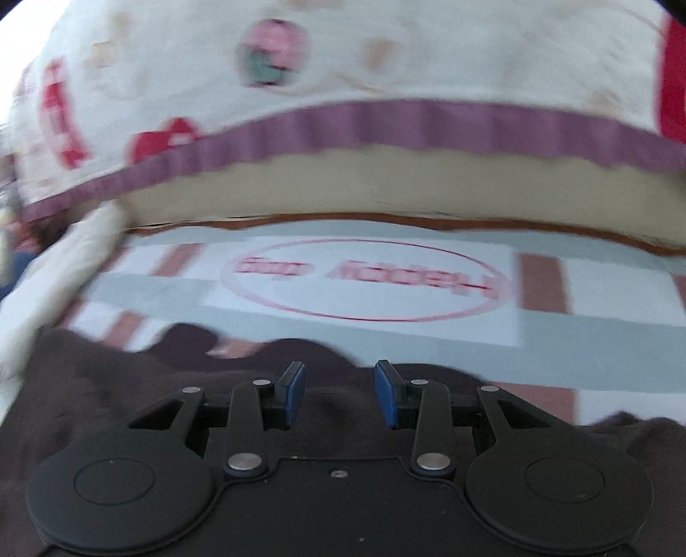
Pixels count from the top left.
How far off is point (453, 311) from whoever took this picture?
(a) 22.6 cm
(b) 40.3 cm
a

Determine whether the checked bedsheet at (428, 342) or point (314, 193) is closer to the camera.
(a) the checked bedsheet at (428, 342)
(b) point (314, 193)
a

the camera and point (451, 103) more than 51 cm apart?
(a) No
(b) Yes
a

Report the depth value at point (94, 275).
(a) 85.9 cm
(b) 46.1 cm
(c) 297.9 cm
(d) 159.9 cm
b

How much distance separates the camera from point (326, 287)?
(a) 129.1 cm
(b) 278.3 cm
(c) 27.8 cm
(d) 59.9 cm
c

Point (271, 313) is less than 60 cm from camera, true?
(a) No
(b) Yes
b

